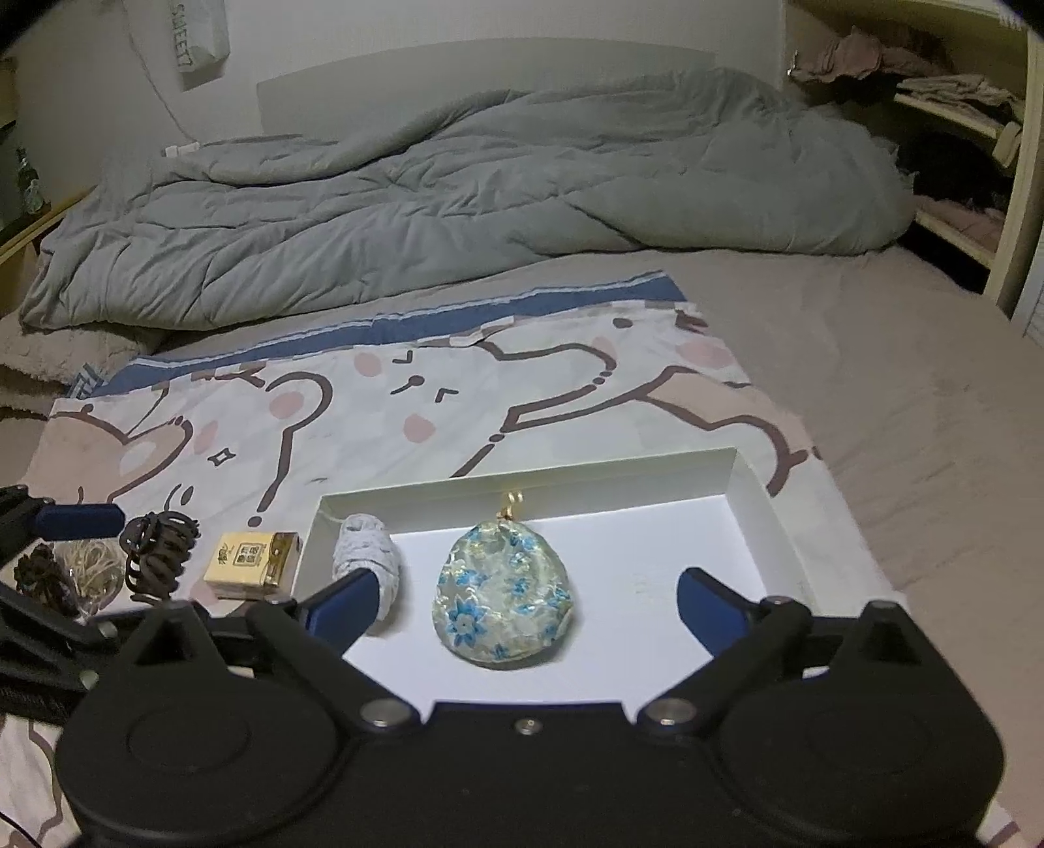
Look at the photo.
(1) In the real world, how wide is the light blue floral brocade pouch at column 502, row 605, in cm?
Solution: 8.9 cm
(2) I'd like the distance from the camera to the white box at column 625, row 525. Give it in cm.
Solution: 35.5 cm
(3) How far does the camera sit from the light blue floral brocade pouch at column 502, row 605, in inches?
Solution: 11.1 in
